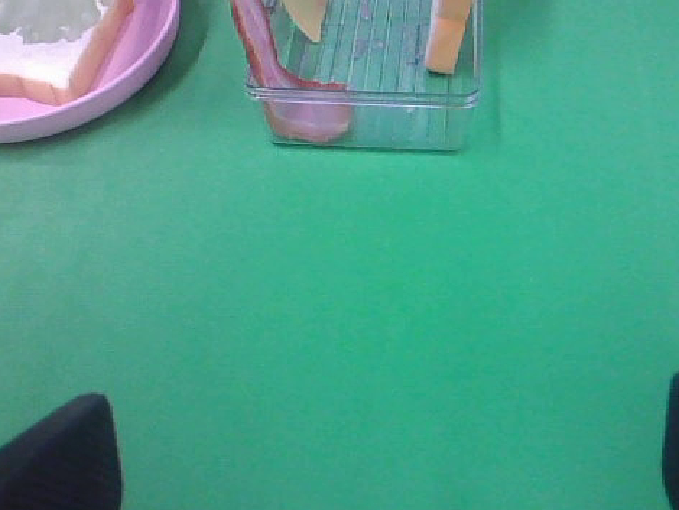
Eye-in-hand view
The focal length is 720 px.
Input: What depth does the camera see pixel x=400, y=61 at in centimeters?
Output: about 47.7 centimeters
Input: I'd like the distance from the camera to pixel x=174, y=114. [centimeters]
Output: about 46.6 centimeters
Input: Let me know whether pixel x=237, y=500 is farther from the camera than 70 centimeters. Return a boolean.
Output: false
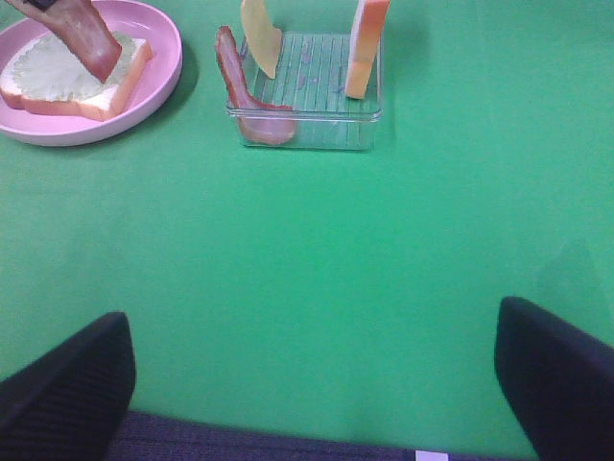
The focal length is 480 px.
Input: What depth does the camera see pixel x=123, y=84 at in centimeters?
Output: about 46.8 centimeters
Input: I'd like the distance from the camera to pixel x=602, y=278. [centimeters]
Output: about 35.7 centimeters
Input: Let me know whether pixel x=69, y=185 is farther from the camera than 20 centimeters. Return a boolean.
Output: true
